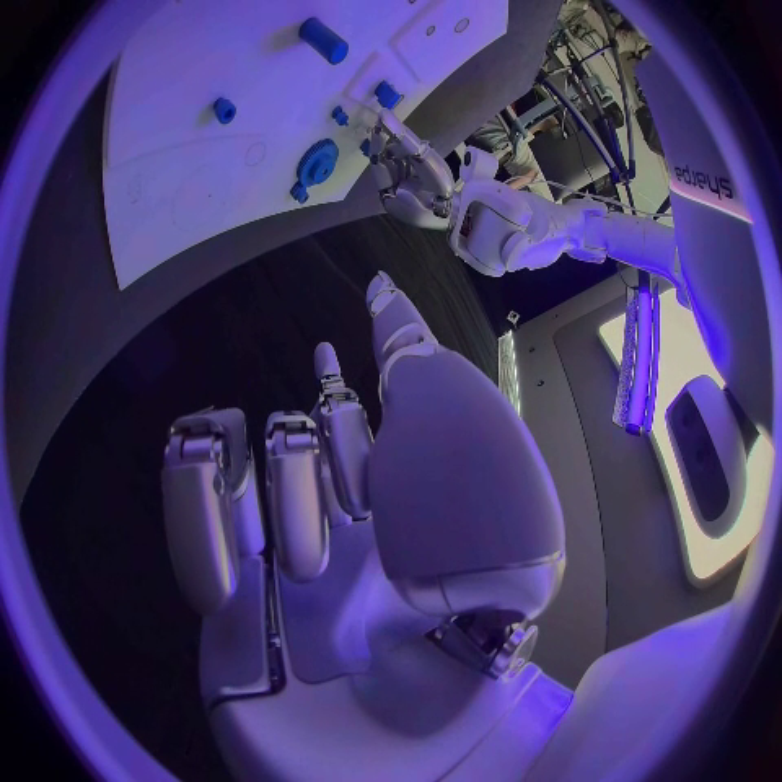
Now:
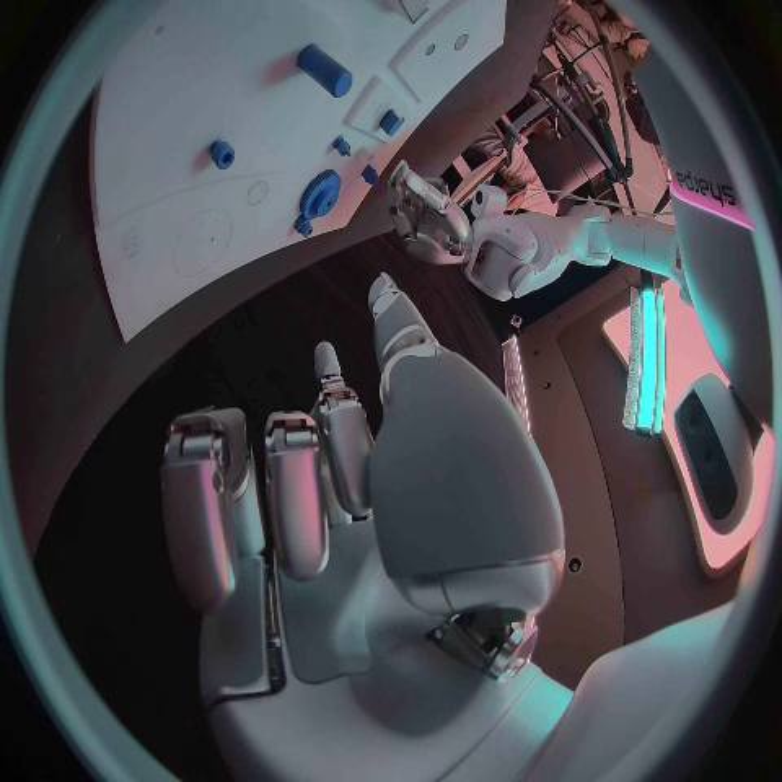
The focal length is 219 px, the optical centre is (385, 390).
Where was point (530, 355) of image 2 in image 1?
[525, 352]
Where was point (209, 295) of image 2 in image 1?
[204, 253]
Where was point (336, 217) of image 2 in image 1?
[333, 188]
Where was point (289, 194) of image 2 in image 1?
[286, 158]
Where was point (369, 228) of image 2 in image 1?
[367, 206]
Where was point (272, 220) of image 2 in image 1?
[269, 183]
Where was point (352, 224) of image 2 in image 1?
[350, 198]
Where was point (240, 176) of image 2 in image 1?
[240, 135]
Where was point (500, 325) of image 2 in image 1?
[497, 319]
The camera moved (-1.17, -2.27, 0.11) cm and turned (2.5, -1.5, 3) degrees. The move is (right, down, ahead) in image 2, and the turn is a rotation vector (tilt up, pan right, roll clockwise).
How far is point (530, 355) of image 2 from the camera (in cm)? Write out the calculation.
Same point in image 1: (525, 352)
Lens distortion: too large to triangulate
Estimated depth ≈ 203.8 cm
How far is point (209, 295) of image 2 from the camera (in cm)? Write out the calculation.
Same point in image 1: (204, 253)
Lens distortion: too large to triangulate
Estimated depth ≈ 20.2 cm
